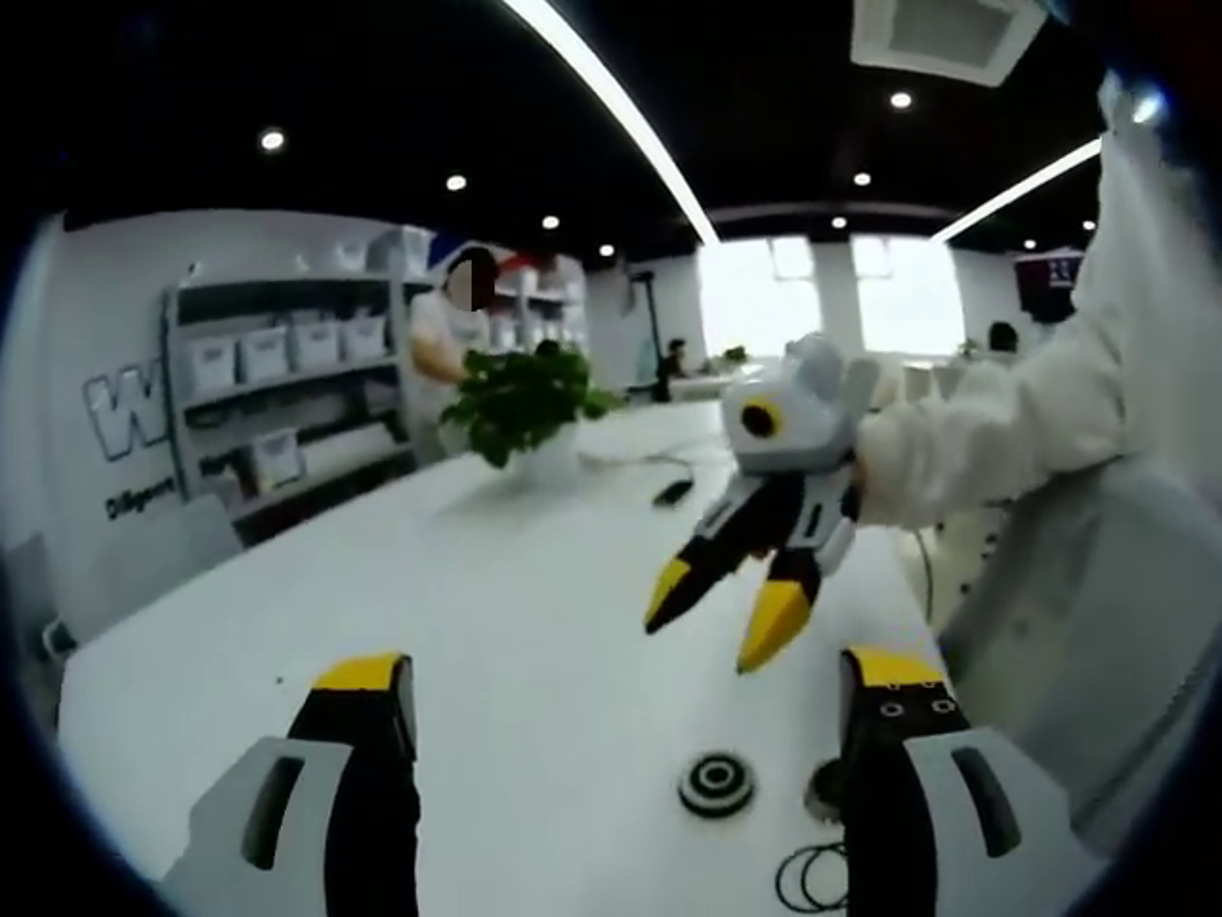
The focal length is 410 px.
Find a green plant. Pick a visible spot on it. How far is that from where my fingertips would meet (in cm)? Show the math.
Where the fingertips would meet: at (631, 660), depth ≈ 11.6 cm
Green plant: at (516, 396), depth ≈ 73.4 cm
Ahead = object depth - fingertip depth = 73.4 - 11.6 = 61.8 cm
Right of the fingertips ≈ -19.7 cm
Down from the fingertips ≈ -19.5 cm
Distance = √(ahead² + right² + down²) = √(61.8² + (-19.7)² + (-19.5)²) = 67.7 cm
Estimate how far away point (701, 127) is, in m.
2.450
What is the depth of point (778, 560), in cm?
20.2
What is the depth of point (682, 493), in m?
0.679
